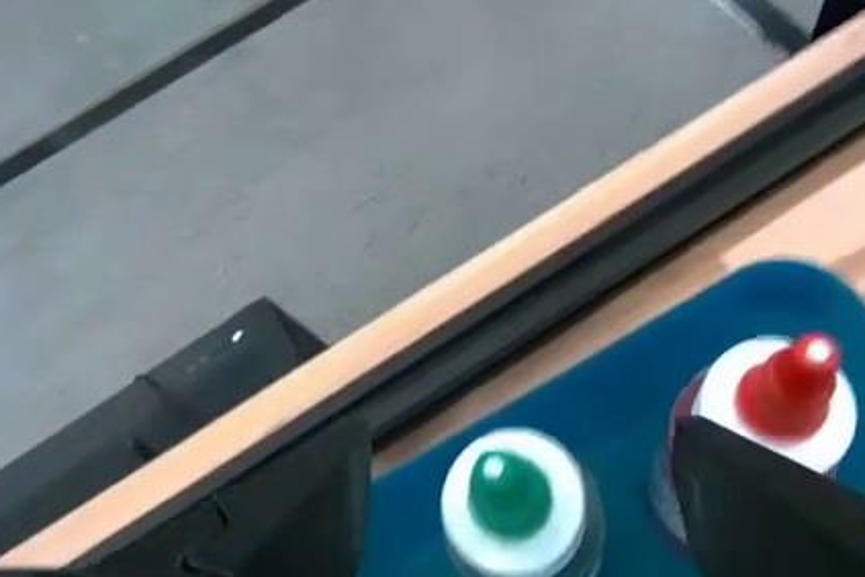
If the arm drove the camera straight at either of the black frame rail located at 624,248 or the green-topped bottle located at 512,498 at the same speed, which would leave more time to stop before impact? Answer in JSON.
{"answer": "the black frame rail"}

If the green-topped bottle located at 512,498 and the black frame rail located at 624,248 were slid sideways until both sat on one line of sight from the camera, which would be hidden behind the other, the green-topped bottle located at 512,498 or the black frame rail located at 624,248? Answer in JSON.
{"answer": "the black frame rail"}

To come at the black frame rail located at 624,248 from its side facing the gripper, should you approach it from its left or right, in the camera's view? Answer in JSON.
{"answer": "left"}

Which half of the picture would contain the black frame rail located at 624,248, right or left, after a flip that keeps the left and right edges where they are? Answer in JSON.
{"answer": "right"}

